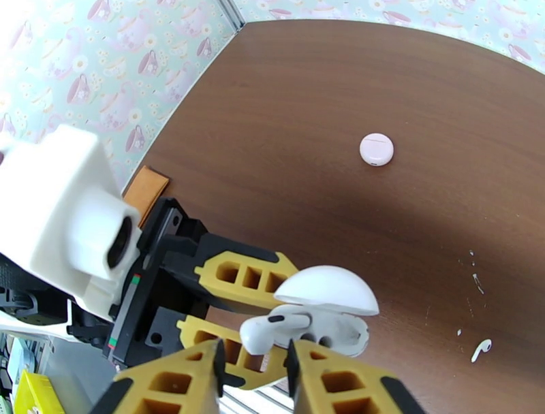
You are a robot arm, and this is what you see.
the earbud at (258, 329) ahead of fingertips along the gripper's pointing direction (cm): 1.6
